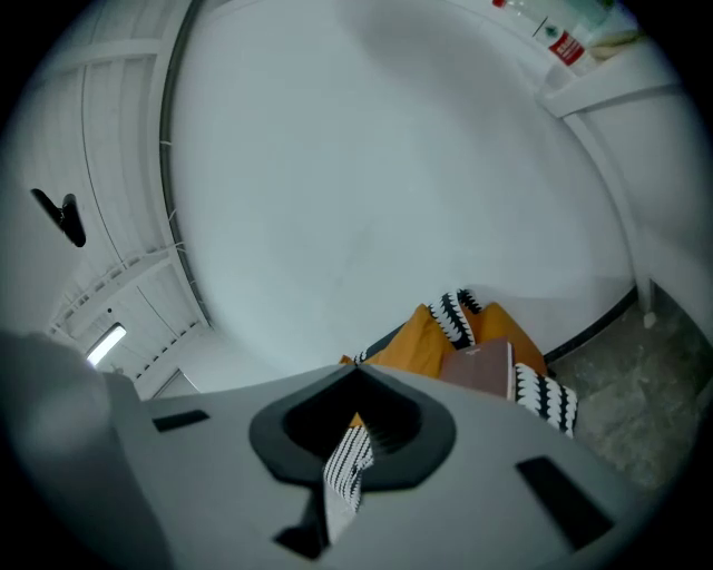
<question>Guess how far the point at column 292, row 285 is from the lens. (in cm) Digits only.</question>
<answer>74.7</answer>
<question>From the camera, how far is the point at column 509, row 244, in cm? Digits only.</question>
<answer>32.7</answer>
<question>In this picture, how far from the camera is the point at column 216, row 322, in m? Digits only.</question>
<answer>2.116</answer>
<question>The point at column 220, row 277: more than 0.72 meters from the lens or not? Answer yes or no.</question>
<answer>yes</answer>
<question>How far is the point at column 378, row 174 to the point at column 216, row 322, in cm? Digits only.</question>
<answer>299.5</answer>
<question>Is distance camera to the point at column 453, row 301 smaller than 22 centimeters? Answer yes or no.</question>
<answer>no</answer>
